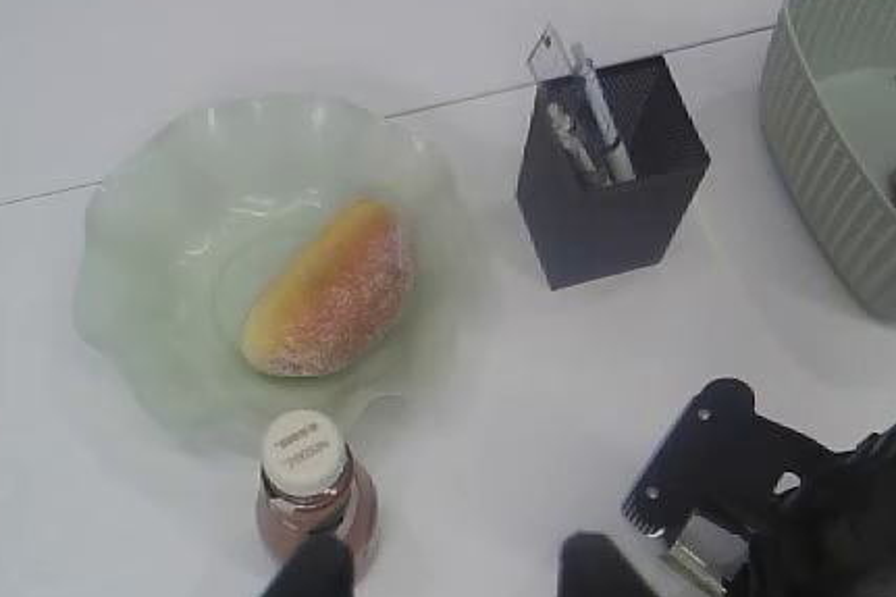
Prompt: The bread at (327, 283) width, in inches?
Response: approx. 2.5 inches

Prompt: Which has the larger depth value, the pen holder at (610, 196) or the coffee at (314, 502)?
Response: the pen holder

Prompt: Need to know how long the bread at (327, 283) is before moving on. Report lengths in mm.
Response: approx. 111 millimetres

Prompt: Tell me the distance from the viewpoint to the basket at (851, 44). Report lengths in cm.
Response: approx. 66.5 centimetres

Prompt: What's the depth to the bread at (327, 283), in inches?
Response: approx. 21.3 inches

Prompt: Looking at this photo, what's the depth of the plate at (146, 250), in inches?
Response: approx. 22.9 inches

